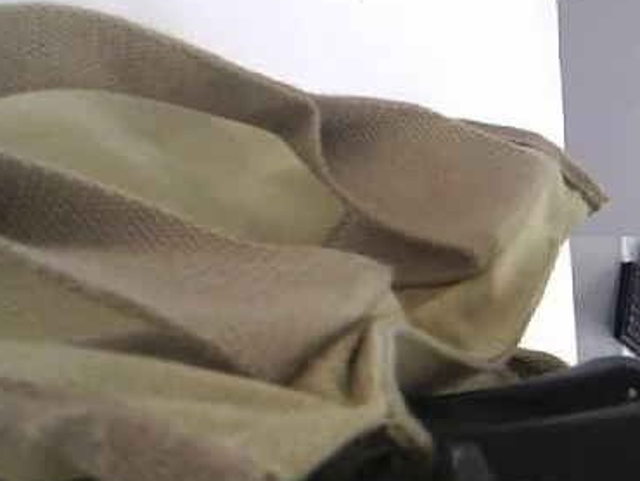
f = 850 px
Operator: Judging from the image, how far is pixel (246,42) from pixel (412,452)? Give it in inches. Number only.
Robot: 12.5
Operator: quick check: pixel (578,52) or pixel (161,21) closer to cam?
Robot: pixel (161,21)
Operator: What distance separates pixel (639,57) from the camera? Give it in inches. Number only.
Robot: 39.0
